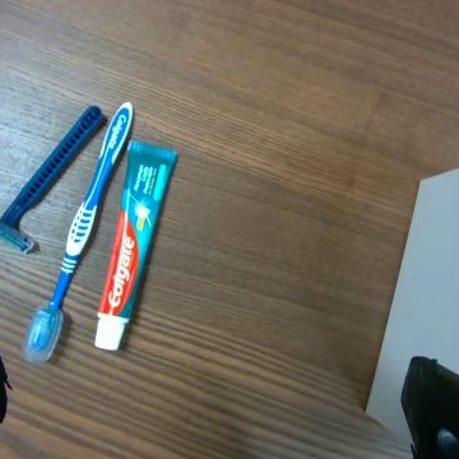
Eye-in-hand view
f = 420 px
Determine whether the toothpaste tube at [151, 160] is within 0.3 m of the end-effector fingertips.
Options: Yes | No
=> Yes
how far the blue razor at [4, 225] from gripper fingers
Options: 0.23 m | 0.47 m | 1.99 m | 0.97 m
=> 0.23 m
In which lateral direction, left or right, does the blue toothbrush at [46, 323] sit relative to the gripper?
Options: right | left
=> left
